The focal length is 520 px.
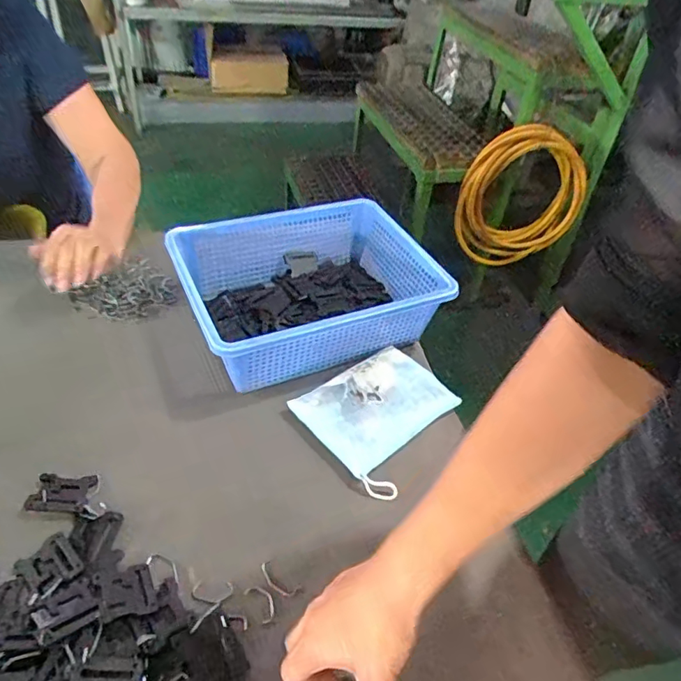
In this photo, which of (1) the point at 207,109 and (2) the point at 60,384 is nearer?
(2) the point at 60,384

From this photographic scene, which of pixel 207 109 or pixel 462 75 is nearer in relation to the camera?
pixel 462 75

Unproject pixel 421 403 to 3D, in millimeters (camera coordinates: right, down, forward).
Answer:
(91, 71, 585)

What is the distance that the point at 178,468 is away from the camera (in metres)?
0.535

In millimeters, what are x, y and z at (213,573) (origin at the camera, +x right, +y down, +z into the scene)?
(-110, 204, 454)

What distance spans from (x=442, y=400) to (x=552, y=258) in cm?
141.3

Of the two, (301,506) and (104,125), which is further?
(104,125)

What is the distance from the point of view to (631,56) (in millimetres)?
1385

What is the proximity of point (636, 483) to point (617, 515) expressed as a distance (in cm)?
4.6

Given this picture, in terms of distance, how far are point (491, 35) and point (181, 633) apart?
2.807m

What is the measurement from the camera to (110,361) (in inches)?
27.45

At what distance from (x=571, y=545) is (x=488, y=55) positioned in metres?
2.520

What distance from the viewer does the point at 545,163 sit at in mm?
2629

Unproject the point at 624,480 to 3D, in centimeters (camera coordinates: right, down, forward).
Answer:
(21.5, 10.6, 39.3)

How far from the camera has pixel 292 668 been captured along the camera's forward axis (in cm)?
33.9

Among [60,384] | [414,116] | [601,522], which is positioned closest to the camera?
[601,522]

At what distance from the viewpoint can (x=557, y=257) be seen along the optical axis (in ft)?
5.944

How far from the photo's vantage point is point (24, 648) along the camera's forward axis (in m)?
0.378

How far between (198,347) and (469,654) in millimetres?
489

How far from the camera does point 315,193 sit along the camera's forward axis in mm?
2177

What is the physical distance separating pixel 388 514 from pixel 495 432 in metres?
0.229

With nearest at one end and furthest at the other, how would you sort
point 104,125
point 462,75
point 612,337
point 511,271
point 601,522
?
point 612,337, point 601,522, point 104,125, point 511,271, point 462,75

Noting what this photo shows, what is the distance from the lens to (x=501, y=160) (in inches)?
56.28
